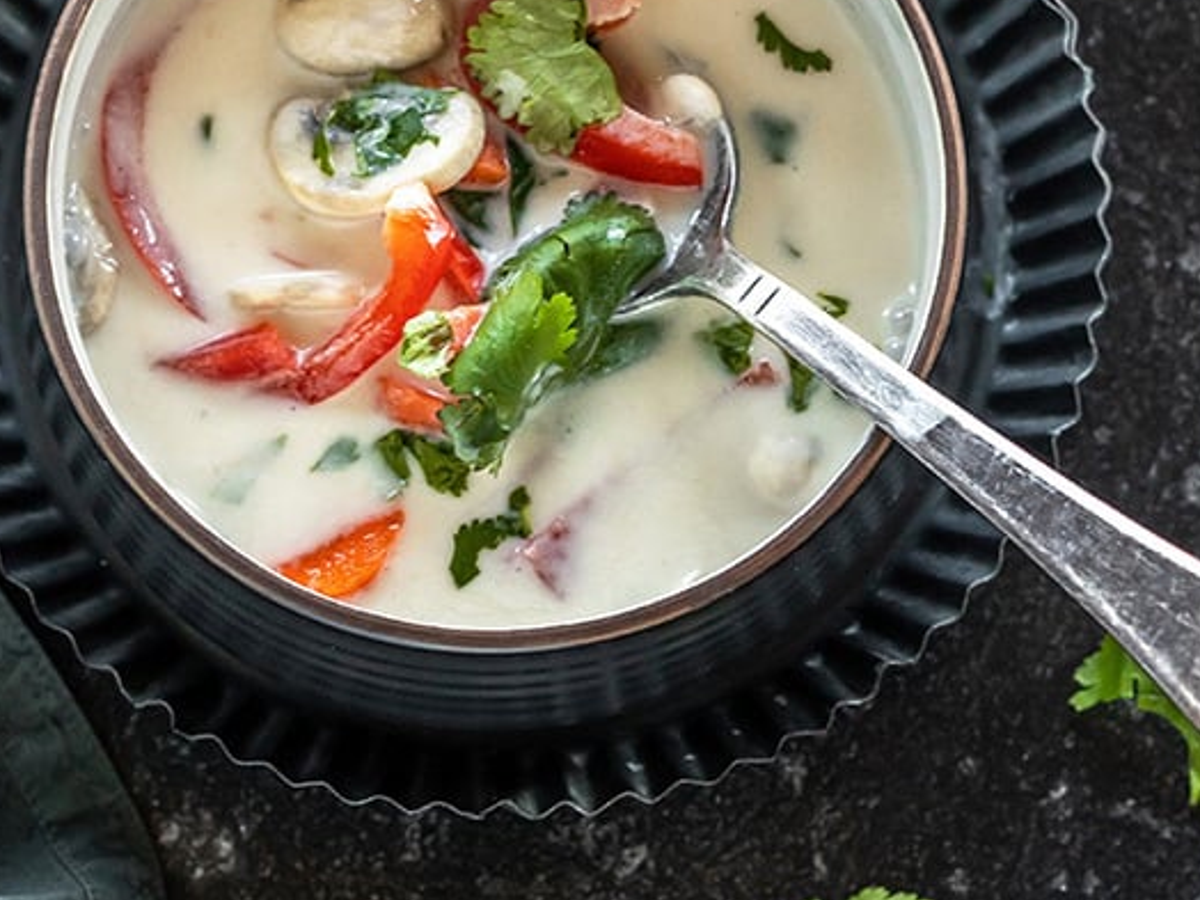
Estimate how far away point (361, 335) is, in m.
0.569
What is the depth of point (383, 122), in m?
0.580
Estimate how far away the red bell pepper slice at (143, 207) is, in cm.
57.5
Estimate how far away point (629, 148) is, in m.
0.577
